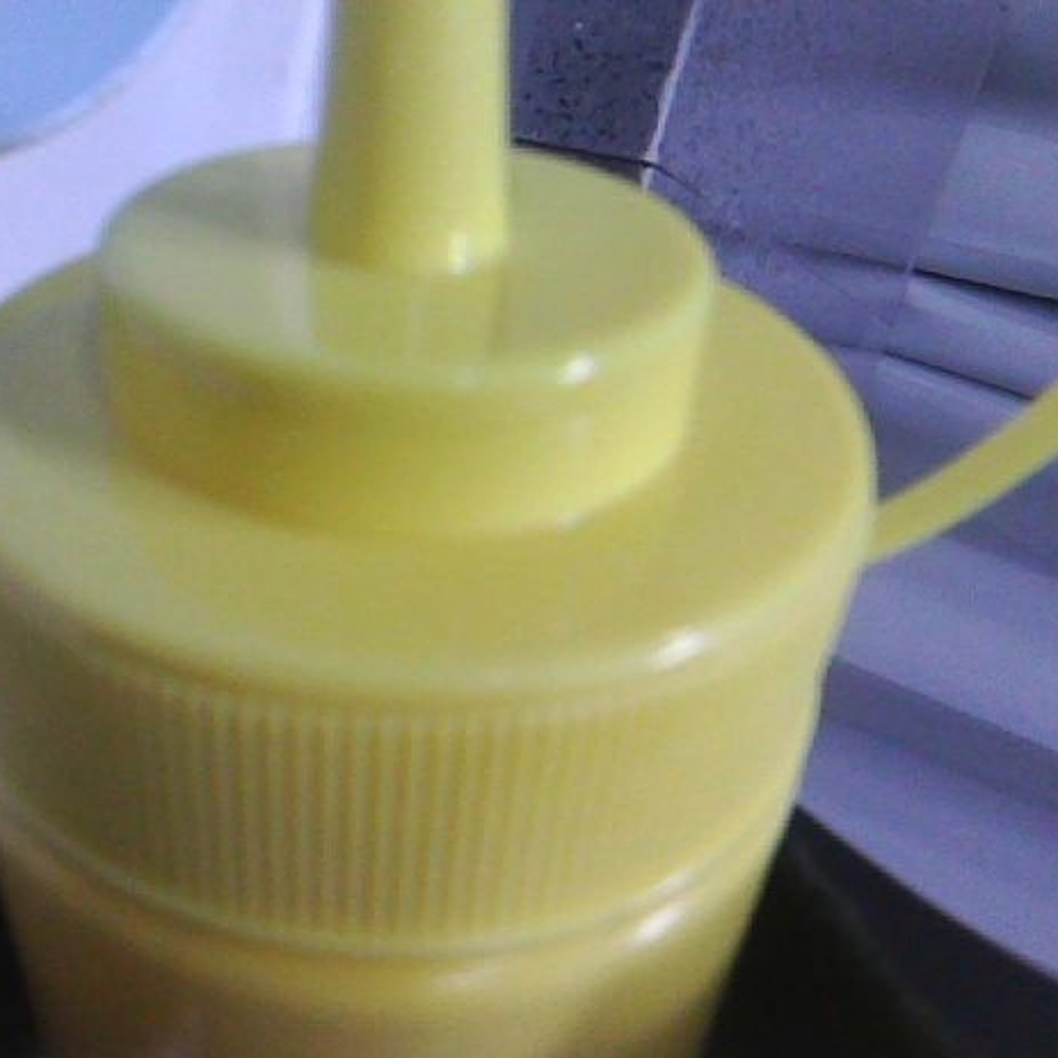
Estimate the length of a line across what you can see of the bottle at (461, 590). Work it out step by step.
Physical size ≈ 6.8 cm
Edges: (30, 978), (771, 312)
Size in the image = sqrt((771 - 30)^2 + (978 - 312)^2) = 996 px
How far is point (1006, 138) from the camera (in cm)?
78.7
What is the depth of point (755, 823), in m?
0.07
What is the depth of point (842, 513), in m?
0.07
